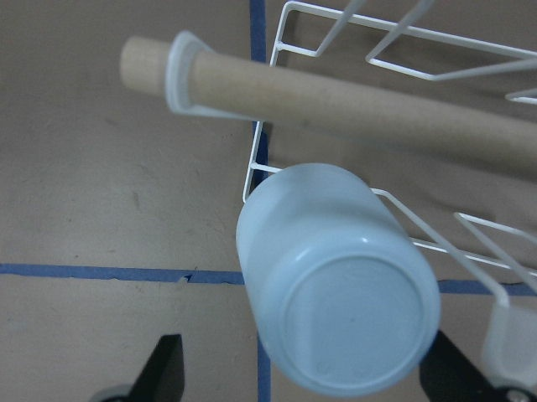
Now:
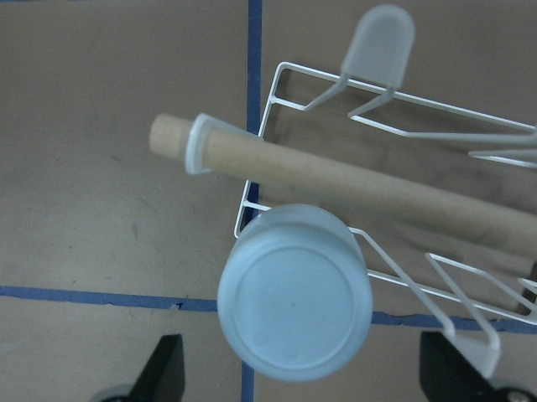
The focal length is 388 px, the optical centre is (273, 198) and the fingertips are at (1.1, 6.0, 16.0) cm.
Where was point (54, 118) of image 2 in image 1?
[42, 80]
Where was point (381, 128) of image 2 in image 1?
[403, 72]
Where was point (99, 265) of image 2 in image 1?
[101, 238]
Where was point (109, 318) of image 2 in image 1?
[116, 293]
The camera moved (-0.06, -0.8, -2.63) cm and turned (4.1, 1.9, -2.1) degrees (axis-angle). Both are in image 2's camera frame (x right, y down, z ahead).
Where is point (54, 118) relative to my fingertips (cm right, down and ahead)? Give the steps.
In image 1: (42, 80)
Lens distortion: small
With the camera's turn undone = (42, 80) rotated by (-4.1, -1.9, 2.1) degrees = (33, 99)
Shift in x = 33 - 54 = -21 px
Pixels from centre = 33 - 273 = -240 px
Depth = (focal length · move right - pixels from centre · move ahead) / shift = (388 · (-0.06) - (-240) · (-2.63)) / (-21) = (-23.28 - 631.2) / (-21) = -654.48 / (-21) = 31.2 cm
Right of the camera = (x - centre x) · depth / focal length = (54 - 273) · 31.2 / 388 = -17.6 cm
Down from the camera = (y - centre y) · depth / focal length = (118 - 198) · 31.2 / 388 = -6.4 cm
From the fingertips = (right, down, depth) - fingertips = (-17.6, -6.4, 31.2) - (1.1, 6.0, 16.0) = (-18.7, -12.4, 15.2) cm
Between the fingers? no
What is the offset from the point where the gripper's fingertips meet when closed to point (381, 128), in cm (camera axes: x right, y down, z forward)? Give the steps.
In image 1: (403, 72)
Lens distortion: small
With the camera's turn undone = (403, 72) rotated by (-4.1, -1.9, 2.1) degrees = (390, 108)
Shift in y = 108 - 128 = -20 px
Pixels from centre = 108 - 198 = -90 px
Depth = (focal length · move down - pixels from centre · move ahead) / shift = (388 · (-0.8) - (-90) · (-2.63)) / (-20) = (-310.4 - 236.7) / (-20) = -547.1 / (-20) = 27.4 cm
Right of the camera = (x - centre x) · depth / focal length = (381 - 273) · 27.4 / 388 = 7.6 cm
Down from the camera = (y - centre y) · depth / focal length = (128 - 198) · 27.4 / 388 = -4.9 cm
From the fingertips = (right, down, depth) - fingertips = (7.6, -4.9, 27.4) - (1.1, 6.0, 16.0) = (6.5, -10.9, 11.4) cm
Between the fingers? no
